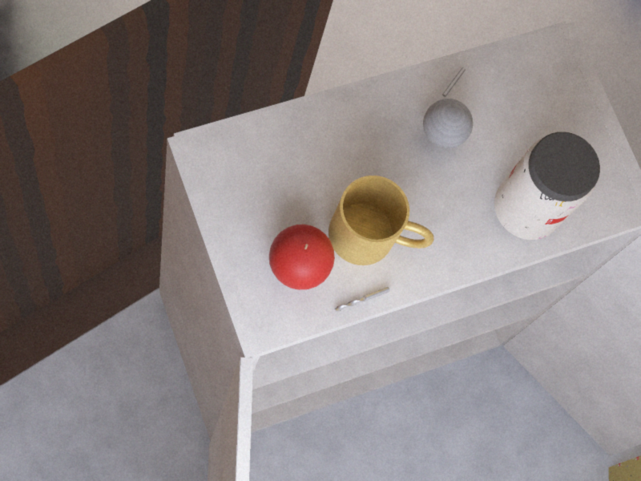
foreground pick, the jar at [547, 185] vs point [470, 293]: the jar at [547, 185]
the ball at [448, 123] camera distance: 1.4 meters
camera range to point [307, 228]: 1.3 meters
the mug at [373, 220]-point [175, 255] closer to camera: the mug at [373, 220]
